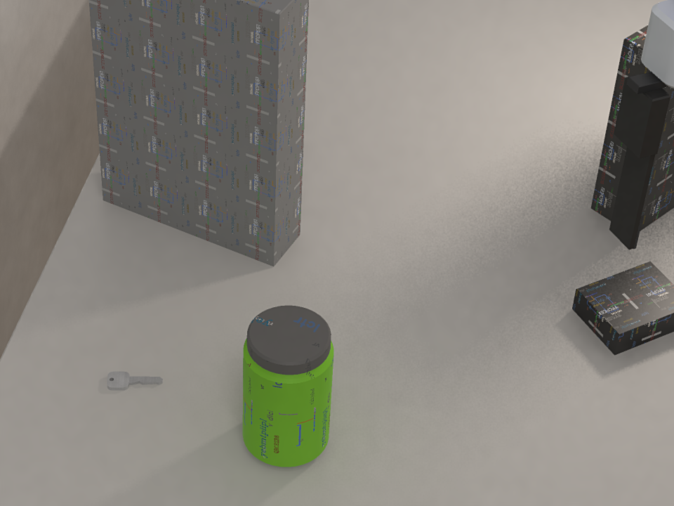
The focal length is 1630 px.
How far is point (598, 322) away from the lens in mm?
1507

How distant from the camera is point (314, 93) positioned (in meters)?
1.78

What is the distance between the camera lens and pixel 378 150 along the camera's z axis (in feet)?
5.60

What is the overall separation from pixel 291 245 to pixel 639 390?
365 millimetres

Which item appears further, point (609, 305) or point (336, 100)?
point (336, 100)

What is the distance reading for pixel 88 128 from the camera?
211.2cm

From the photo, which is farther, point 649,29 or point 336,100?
point 336,100

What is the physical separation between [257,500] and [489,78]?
2.125 feet

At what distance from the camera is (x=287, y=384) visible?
1.31m

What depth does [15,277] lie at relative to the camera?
1905mm

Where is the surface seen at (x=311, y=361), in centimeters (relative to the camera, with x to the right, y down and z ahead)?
(-2.0, 8.7, 130.3)

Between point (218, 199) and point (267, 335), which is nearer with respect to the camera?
point (267, 335)

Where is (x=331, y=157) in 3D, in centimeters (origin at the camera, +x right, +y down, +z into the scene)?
(-0.6, -9.9, 169.6)

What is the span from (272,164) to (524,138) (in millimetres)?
361

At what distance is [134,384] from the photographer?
1.45 metres

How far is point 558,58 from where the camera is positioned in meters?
1.84

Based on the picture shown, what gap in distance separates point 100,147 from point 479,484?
19.76 inches

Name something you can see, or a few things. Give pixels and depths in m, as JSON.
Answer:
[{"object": "key", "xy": [125, 380], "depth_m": 1.446}, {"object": "jar", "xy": [287, 386], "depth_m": 1.311}]
